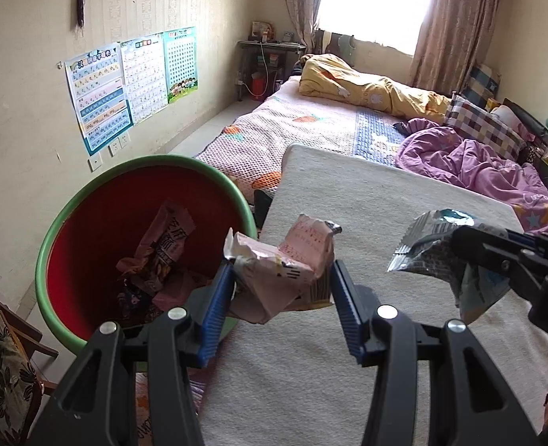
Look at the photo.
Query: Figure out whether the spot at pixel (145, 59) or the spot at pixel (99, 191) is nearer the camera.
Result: The spot at pixel (99, 191).
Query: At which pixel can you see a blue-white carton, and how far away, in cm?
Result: The camera can't see the blue-white carton from here.
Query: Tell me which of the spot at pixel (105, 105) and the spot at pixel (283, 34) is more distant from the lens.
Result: The spot at pixel (283, 34).
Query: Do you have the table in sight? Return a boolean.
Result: True
